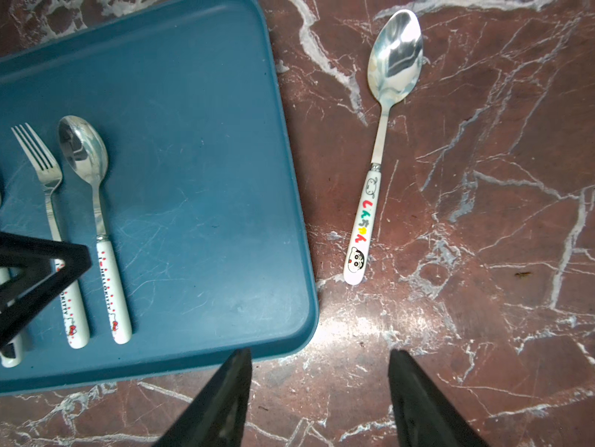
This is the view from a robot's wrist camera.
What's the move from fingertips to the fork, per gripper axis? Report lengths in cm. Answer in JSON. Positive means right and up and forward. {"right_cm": -24.3, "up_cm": 3.8, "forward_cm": 15.2}
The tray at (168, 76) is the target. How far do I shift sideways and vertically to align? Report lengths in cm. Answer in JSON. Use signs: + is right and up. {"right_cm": -12.5, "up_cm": 9.4}
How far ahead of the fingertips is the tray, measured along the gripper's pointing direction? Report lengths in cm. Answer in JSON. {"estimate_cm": 16.9}
